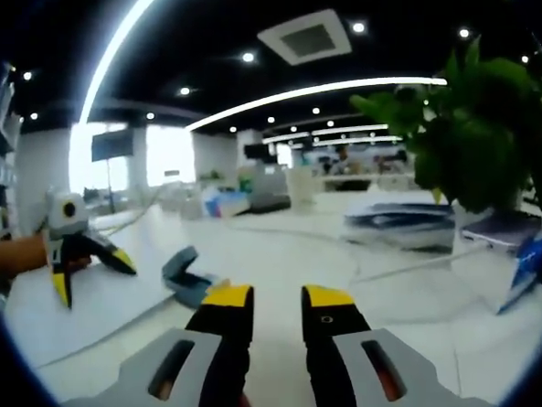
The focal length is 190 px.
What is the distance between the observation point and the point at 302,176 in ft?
1.676

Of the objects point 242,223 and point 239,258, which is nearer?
point 239,258

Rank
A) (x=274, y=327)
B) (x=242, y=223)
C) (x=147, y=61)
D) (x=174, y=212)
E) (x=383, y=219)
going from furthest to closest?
(x=147, y=61) → (x=174, y=212) → (x=242, y=223) → (x=383, y=219) → (x=274, y=327)

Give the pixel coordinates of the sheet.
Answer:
(90, 315)

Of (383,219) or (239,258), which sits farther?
(383,219)

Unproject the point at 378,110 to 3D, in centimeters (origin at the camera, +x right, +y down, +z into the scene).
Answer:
(15.4, -13.2, 22.3)

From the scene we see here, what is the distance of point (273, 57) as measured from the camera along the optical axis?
8.213ft

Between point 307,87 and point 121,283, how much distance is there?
4.132m

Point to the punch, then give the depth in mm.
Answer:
(185, 280), 157 mm

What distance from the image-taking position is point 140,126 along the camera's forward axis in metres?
3.704

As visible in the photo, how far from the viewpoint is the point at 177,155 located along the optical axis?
467.4cm

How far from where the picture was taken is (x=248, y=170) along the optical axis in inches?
42.09

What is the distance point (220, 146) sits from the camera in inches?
225.65

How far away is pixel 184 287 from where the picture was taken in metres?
0.151

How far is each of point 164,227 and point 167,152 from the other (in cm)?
480.4

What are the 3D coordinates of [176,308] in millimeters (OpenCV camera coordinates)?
(-89, 100, 149)

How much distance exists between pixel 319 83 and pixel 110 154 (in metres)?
3.745

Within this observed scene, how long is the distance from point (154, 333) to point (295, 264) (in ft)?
0.585

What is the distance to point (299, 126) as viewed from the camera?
5.074 metres
